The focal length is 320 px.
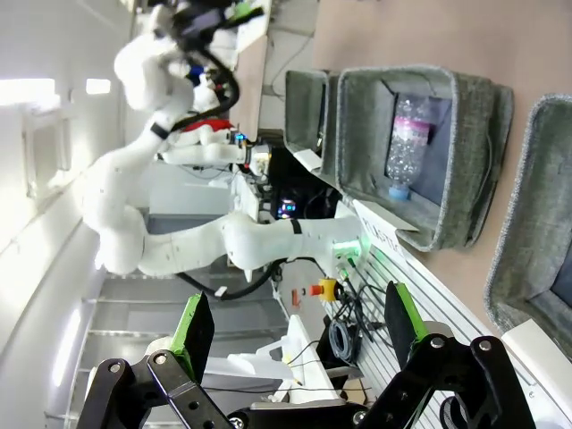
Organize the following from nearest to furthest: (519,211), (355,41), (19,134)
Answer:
(519,211), (355,41), (19,134)

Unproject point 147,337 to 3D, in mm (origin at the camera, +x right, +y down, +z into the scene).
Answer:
(-1514, 1267, 3200)

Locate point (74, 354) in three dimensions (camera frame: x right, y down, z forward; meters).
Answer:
(-2.123, 1.338, 2.611)

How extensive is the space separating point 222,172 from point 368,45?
2.388m

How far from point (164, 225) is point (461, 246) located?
508.6 centimetres

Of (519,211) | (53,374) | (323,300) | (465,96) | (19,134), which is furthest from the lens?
(53,374)

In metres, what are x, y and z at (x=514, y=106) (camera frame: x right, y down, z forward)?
(0.279, -0.140, 0.313)

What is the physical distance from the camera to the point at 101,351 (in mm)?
2834

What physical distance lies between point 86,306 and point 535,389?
3984 mm

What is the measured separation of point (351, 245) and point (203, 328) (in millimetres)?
816

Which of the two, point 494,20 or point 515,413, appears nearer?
point 515,413

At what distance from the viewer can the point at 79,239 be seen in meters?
3.204

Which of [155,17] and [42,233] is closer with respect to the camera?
[155,17]

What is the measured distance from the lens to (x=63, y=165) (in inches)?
103.56

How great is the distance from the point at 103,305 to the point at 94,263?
24.87 inches

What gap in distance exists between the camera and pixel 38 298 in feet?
7.074

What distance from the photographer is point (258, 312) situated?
393.0 centimetres

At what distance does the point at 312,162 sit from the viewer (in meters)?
0.744

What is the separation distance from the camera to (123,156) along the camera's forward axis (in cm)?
61.2

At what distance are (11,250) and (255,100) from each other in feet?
6.620

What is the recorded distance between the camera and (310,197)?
2.623m

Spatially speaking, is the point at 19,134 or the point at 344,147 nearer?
the point at 344,147

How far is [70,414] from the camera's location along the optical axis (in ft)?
6.635
